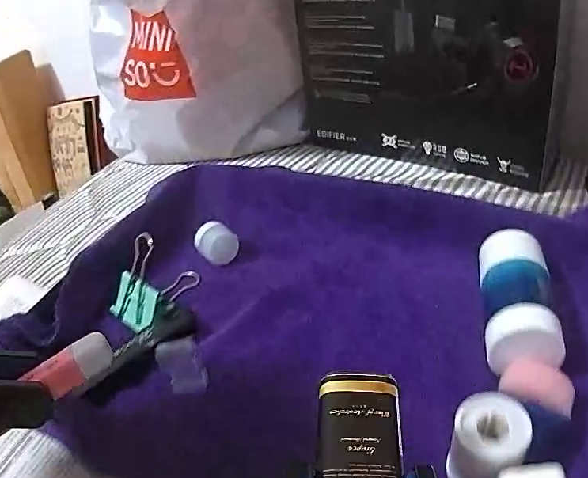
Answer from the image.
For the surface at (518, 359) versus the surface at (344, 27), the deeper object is the surface at (344, 27).
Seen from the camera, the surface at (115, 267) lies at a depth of thirty centimetres.
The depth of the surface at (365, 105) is forty centimetres.
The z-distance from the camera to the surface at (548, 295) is twenty centimetres.
